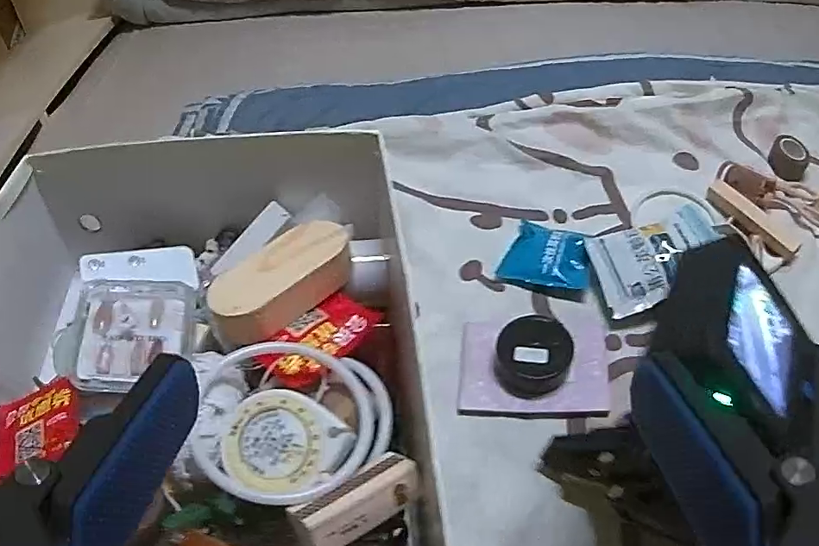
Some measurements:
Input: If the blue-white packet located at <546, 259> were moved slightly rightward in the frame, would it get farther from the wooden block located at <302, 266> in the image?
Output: Yes.
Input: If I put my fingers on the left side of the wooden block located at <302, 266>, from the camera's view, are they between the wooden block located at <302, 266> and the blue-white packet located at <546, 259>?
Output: No.
